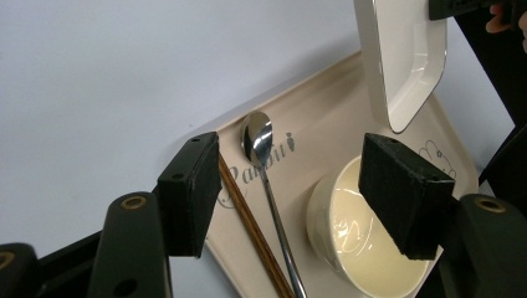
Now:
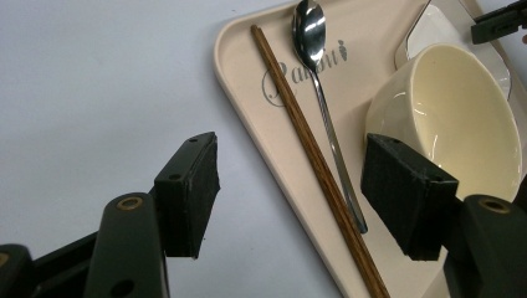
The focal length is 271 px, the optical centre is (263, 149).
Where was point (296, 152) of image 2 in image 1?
[246, 246]
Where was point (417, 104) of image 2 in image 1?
[355, 185]
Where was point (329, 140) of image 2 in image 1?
[276, 230]
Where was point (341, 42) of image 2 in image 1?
[289, 134]
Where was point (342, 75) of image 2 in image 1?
[289, 165]
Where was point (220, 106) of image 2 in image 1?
hidden
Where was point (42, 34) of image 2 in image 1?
[25, 186]
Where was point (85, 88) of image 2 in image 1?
[63, 227]
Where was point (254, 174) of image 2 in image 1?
[209, 273]
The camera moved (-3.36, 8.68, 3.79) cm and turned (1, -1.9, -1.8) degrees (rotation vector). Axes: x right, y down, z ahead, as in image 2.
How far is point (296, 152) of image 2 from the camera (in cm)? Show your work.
In image 1: (246, 246)
Lens distortion: small
Without the rotation = (246, 246) rotated by (-1, 1.9, 1.8) degrees = (252, 251)
Parallax in y = 251 - 152 = 99 px
Pixels from centre = 251 - 149 = 102 px
Depth = (focal length * move down - pixels from centre * move ahead) / parallax = (271 * 8.68 - 102 * 3.79) / 99 = (2352.28 - 386.58) / 99 = 1965.7 / 99 = 19.9 cm
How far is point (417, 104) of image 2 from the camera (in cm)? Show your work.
In image 1: (355, 185)
Lens distortion: small
Without the rotation = (355, 185) rotated by (-1, 1.9, 1.8) degrees = (364, 193)
Parallax in y = 193 - 104 = 89 px
Pixels from centre = 193 - 149 = 44 px
Depth = (focal length * move down - pixels from centre * move ahead) / parallax = (271 * 8.68 - 44 * 3.79) / 89 = (2352.28 - 166.76) / 89 = 2185.52 / 89 = 24.6 cm
